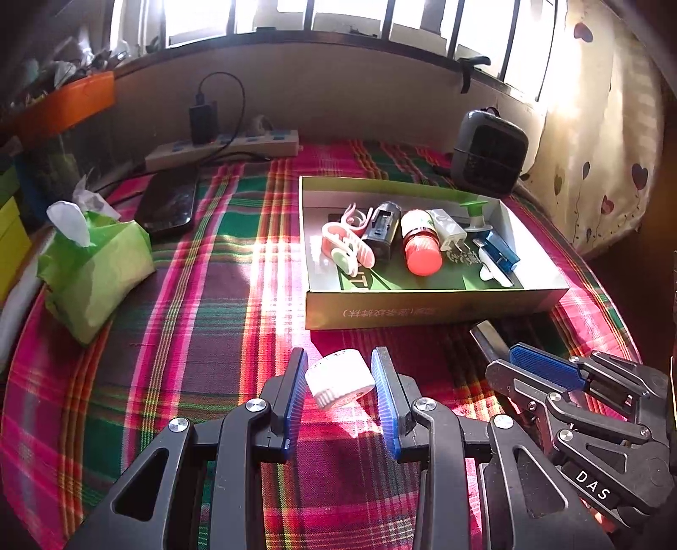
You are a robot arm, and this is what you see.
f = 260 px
### How far does the camera sit from the green cardboard tray seen at x=432, y=303?
151 mm

### How far does the camera sit from the red-capped bottle seen at x=421, y=248?
182 mm

### How far does the camera sit from the white plug adapter seen at x=449, y=231?
219 mm

### How far does the camera sit from the green-topped stopper seen at x=476, y=214?
238 mm

